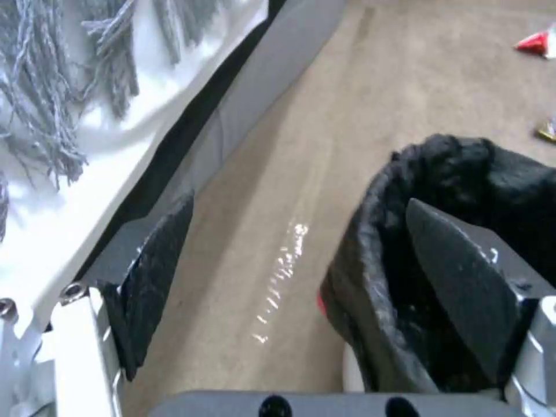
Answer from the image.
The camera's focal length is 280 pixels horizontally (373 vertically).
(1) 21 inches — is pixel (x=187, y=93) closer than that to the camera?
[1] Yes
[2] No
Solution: 1
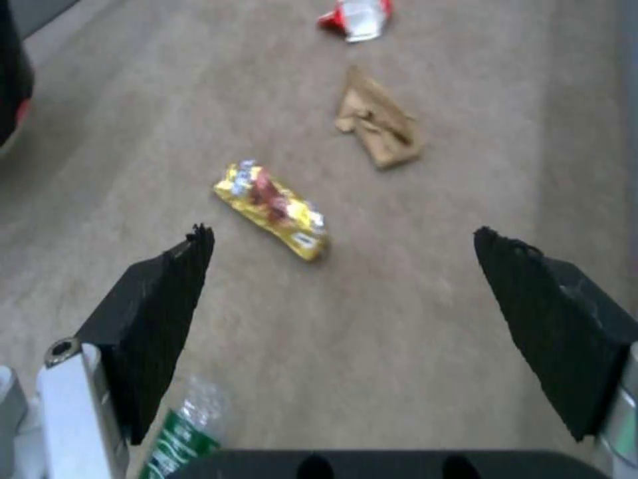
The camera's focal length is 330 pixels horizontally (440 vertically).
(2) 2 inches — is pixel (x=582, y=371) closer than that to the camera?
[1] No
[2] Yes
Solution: 1
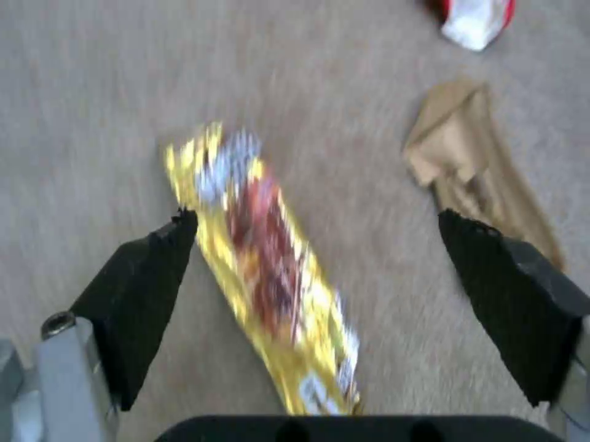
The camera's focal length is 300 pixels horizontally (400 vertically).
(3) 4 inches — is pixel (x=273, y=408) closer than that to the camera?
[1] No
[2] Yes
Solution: 1
